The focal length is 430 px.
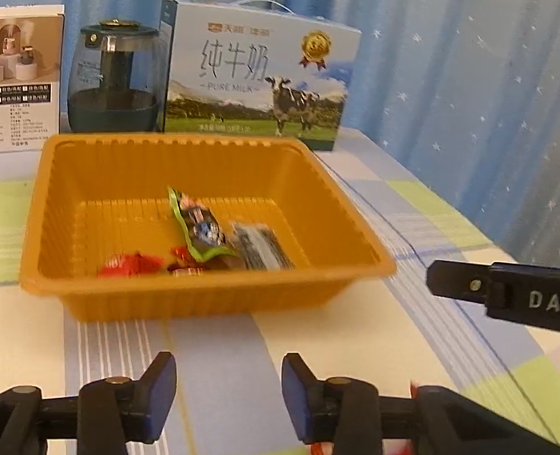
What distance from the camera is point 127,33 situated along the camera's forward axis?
0.463 meters

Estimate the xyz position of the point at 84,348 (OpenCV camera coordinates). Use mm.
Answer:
(-135, 84, 266)

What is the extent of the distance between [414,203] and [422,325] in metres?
0.254

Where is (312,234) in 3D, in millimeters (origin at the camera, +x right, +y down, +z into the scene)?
(31, 6, 416)

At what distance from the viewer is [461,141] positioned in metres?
0.901

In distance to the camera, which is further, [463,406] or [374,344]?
[374,344]

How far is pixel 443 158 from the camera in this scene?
36.63 inches

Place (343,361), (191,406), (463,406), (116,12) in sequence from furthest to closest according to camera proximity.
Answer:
(116,12) → (343,361) → (191,406) → (463,406)

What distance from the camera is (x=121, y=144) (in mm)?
391

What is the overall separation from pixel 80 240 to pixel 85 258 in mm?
27

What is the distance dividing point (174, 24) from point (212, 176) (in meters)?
0.217

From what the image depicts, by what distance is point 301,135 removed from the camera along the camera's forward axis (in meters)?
0.645

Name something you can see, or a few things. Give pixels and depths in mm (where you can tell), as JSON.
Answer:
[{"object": "red wrapper", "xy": [128, 265]}, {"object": "orange tray", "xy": [356, 234], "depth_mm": 363}, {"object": "green-edged packet", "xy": [199, 231], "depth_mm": 360}, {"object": "clear dark-filled pack", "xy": [259, 248]}]

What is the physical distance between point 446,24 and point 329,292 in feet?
2.323

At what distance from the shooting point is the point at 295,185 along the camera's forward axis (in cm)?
45.2

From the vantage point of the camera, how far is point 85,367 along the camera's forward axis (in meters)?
0.253

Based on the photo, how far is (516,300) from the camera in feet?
0.510
